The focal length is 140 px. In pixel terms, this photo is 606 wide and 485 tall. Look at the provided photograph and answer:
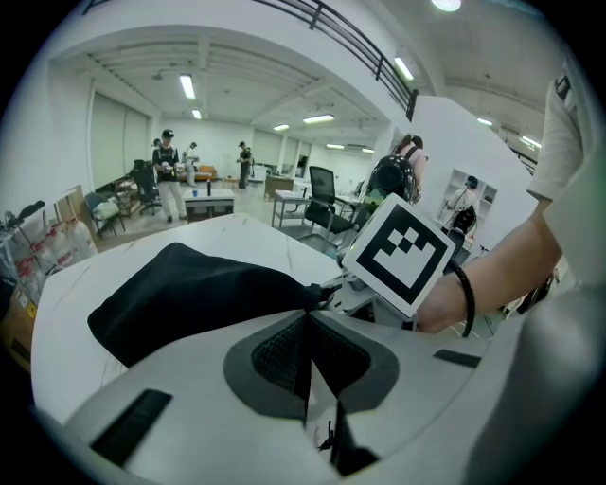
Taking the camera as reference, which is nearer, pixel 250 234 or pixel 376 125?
pixel 250 234

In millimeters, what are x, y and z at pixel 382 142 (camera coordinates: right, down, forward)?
(1637, -2080, 2501)

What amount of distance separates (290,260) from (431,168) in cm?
388.6

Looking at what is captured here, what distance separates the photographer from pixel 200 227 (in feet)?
1.265

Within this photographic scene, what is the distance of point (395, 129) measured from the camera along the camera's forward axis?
239.1 cm

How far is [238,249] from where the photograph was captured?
0.347 m

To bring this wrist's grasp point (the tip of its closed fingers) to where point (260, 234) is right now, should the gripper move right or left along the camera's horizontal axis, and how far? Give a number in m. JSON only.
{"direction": "left", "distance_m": 0.146}

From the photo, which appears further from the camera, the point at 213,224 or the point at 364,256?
the point at 213,224

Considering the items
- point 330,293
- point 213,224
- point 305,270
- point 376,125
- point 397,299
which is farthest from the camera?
point 376,125

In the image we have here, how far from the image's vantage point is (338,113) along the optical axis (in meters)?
3.046

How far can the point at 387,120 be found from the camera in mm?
2219

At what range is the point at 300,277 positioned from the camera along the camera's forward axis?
0.311 m

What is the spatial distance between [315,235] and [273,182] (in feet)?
8.585

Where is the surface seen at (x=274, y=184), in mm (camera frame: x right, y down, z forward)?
(-945, -1694, 4147)

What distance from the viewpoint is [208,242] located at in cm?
33.8

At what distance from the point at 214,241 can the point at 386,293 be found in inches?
15.73

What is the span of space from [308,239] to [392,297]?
2.152m

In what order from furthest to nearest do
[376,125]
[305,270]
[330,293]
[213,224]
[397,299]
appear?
[376,125] → [213,224] → [305,270] → [330,293] → [397,299]

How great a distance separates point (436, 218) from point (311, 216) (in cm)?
293.0

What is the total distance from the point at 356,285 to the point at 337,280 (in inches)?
2.03

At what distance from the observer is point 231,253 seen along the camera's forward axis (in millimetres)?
328

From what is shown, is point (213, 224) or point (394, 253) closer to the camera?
point (394, 253)

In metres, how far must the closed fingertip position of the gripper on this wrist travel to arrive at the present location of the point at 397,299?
0.069

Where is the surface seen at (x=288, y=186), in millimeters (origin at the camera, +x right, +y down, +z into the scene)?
(-542, -1726, 4419)

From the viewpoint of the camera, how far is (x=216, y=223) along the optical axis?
17.01 inches

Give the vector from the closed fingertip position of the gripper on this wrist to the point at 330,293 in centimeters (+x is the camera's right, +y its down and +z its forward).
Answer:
(2.4, 1.4, 6.3)
